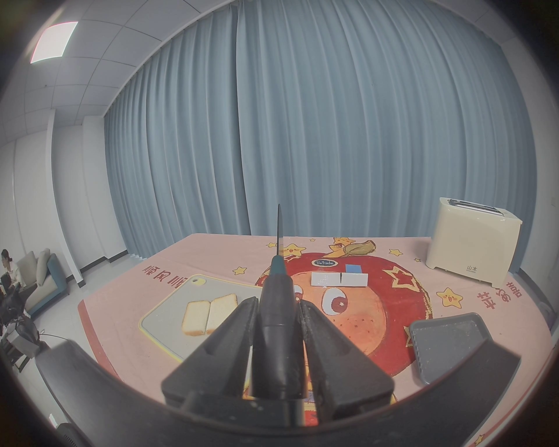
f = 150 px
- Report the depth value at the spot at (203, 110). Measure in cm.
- 94 centimetres
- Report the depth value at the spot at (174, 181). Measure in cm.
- 124 centimetres
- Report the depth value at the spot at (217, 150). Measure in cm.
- 101 centimetres
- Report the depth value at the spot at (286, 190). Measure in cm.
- 100 centimetres
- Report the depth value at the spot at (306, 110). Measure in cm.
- 78 centimetres
